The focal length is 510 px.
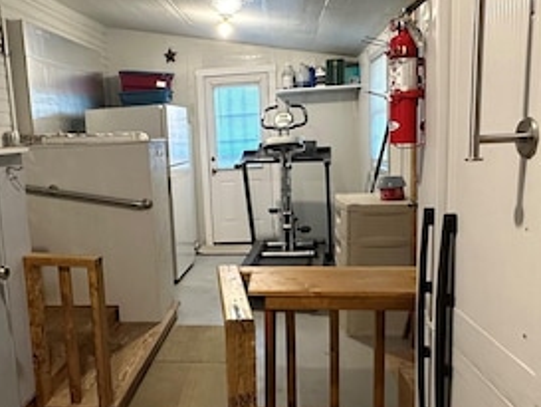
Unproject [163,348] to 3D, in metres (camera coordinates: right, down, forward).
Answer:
(-0.79, 1.05, 3.57)

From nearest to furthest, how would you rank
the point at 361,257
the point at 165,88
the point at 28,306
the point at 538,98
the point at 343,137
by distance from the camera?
the point at 538,98
the point at 28,306
the point at 361,257
the point at 165,88
the point at 343,137

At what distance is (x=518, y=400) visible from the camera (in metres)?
1.01

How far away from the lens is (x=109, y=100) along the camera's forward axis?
5.54 m

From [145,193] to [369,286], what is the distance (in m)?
2.13

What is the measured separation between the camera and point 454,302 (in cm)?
132

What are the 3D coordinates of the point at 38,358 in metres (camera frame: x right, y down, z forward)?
(-1.18, 0.79, 2.44)

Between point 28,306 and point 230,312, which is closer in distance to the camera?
point 230,312

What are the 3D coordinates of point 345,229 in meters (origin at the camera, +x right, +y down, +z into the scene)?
(0.51, 0.19, 3.78)

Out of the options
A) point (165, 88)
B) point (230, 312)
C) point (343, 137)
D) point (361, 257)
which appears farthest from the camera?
point (343, 137)

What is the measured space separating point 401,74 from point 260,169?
449 cm

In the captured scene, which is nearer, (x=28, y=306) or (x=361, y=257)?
(x=28, y=306)

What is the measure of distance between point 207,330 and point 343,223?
52.0 inches

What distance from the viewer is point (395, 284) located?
2119mm

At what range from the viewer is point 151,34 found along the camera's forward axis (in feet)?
19.6

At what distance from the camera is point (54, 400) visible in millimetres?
2565

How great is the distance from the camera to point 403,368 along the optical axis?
276cm

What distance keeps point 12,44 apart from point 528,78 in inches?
141

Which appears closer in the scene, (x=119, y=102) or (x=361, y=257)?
(x=361, y=257)

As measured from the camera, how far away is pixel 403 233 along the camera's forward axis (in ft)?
12.1

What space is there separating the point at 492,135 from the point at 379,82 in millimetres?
4523

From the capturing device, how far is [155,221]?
3789 mm

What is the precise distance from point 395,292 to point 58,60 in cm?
348
